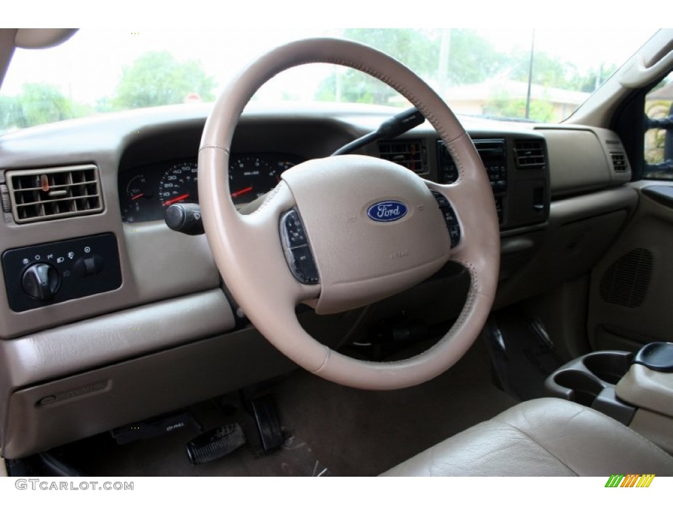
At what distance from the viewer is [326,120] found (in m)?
1.43

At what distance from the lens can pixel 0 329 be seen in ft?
3.28

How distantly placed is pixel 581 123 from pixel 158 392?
2114mm

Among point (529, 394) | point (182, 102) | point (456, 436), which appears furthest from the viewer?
point (529, 394)

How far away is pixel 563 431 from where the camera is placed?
103cm

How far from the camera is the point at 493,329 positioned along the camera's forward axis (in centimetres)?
227

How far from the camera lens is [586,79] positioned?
7.79 feet

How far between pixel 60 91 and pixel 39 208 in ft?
1.33

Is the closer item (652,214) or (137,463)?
(137,463)

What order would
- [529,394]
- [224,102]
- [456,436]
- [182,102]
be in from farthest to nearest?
[529,394]
[182,102]
[456,436]
[224,102]

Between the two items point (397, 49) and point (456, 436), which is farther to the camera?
point (397, 49)

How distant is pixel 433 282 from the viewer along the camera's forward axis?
5.32 feet

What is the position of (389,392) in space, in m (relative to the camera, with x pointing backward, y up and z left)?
(-2.00, -0.51, -0.19)

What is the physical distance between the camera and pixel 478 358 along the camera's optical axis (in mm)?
2162

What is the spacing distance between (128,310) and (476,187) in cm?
78

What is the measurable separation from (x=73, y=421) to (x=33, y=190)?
497mm

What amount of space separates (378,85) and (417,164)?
0.36m

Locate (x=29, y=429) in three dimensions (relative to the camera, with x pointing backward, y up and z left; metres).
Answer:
(-1.11, -0.36, 0.62)

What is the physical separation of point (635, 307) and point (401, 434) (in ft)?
3.60

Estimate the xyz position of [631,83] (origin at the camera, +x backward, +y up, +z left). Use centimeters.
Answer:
(-221, 68, -119)

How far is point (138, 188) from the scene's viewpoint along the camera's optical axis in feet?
4.10

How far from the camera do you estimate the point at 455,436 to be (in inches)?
42.5
